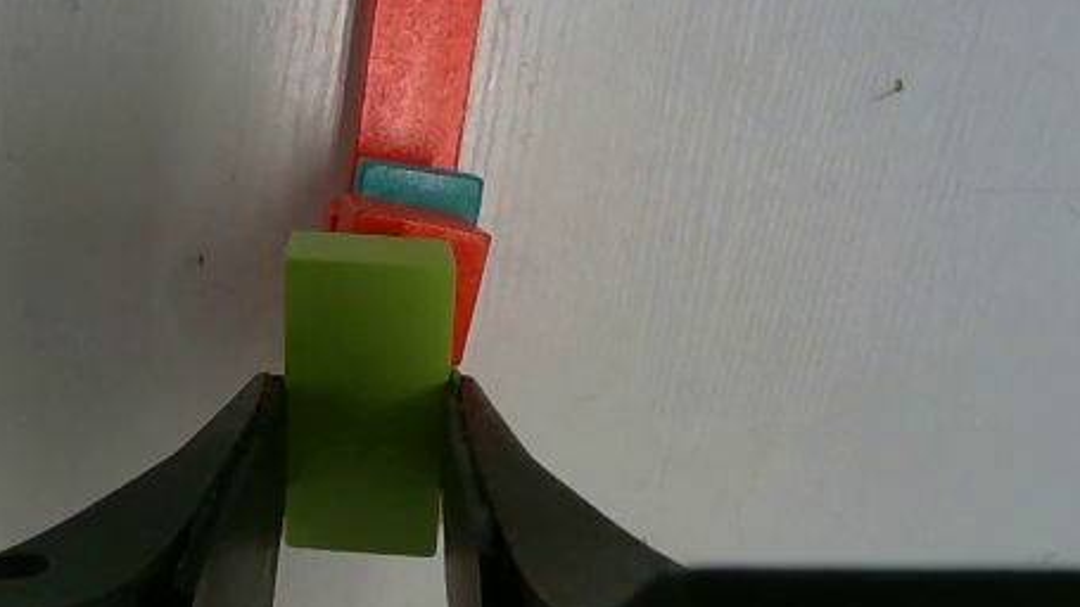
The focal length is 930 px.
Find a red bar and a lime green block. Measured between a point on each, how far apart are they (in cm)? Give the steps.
Red bar: pixel (418, 13), depth ~ 21.5 cm
Lime green block: pixel (366, 297), depth ~ 13.3 cm
Difference across the image ~ 6.6 cm
Depth difference = 21.5 - 13.3 = 8.2 cm
Distance = sqrt(difference across the image**2 + depth difference**2) = sqrt(6.6**2 + 8.2**2) = 10.5 cm
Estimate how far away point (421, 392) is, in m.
0.139
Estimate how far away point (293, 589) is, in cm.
27.1
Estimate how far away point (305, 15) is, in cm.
23.3
